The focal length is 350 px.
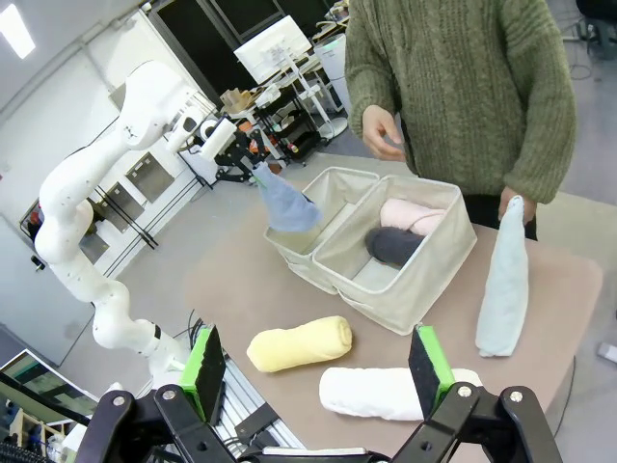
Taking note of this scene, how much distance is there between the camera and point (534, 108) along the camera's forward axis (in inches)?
19.95

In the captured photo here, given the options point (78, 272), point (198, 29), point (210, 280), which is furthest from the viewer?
point (198, 29)

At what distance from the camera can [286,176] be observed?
347.7cm

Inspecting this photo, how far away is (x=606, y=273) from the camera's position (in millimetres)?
1207

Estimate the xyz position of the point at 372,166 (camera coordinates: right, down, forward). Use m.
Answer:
(0.518, -0.597, 2.781)

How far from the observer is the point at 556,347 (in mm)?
469

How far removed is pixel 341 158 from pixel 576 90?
2.210 m

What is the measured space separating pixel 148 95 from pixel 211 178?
395.7 centimetres

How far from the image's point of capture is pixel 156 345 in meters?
1.024

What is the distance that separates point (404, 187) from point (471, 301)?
299mm

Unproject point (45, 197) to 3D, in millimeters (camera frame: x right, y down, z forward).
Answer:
(-608, -98, 644)

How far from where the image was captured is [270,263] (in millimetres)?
1049

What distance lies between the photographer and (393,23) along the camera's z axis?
606mm

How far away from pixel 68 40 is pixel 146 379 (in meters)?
3.787

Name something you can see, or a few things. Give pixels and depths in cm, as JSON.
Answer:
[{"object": "yellow roll", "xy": [299, 342], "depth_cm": 69.3}, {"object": "white roll", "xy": [385, 394], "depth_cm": 52.0}, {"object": "grey-green cone", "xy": [505, 281], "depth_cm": 49.8}]

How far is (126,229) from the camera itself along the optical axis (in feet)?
13.122

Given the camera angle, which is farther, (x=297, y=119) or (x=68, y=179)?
(x=297, y=119)

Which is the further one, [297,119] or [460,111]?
[297,119]
